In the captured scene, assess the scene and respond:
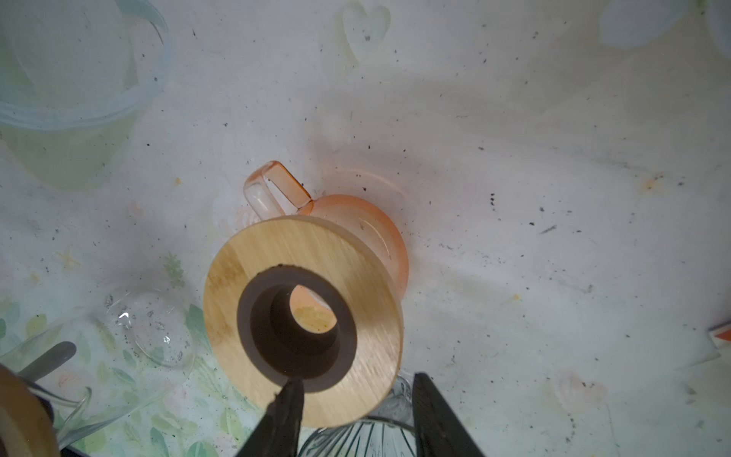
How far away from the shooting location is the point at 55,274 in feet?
0.957

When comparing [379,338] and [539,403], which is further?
[539,403]

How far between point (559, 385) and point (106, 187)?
0.438m

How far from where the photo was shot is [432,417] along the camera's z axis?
7.0cm

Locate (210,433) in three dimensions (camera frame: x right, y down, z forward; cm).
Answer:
(-17.1, 20.6, 29.4)

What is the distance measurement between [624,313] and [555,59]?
0.550ft

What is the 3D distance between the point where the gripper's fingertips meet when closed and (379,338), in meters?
0.022

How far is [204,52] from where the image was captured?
20.4cm

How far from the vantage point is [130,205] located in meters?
0.250

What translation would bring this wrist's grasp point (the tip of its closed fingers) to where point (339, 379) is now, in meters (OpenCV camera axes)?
(-0.008, 0.009, 0.025)

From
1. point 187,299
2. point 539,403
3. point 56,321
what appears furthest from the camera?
point 56,321

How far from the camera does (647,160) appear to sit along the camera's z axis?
16.0 centimetres

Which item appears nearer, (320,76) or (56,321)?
(320,76)

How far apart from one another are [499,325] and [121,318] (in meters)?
0.385

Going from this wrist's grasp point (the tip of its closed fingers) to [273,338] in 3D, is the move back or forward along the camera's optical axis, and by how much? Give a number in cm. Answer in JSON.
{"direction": "forward", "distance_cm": 3.9}

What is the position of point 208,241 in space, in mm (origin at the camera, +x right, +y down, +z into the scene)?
(-140, -1, 239)

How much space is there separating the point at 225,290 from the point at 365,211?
0.367 feet

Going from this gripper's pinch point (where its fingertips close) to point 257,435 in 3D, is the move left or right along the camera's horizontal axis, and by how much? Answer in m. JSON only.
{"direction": "left", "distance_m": 0.024}

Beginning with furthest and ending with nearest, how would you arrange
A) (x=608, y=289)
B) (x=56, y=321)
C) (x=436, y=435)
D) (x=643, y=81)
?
1. (x=56, y=321)
2. (x=608, y=289)
3. (x=643, y=81)
4. (x=436, y=435)

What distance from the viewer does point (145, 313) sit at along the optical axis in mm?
276

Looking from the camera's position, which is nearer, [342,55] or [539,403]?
[342,55]

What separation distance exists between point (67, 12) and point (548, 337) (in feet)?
1.541

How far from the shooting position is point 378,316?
108 mm

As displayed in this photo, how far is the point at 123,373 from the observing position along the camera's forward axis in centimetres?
30.4

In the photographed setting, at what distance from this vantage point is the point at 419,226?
19.7 centimetres

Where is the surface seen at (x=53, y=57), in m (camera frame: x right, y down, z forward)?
(-0.276, -0.158, 0.233)

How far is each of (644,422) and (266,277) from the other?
29.2 centimetres
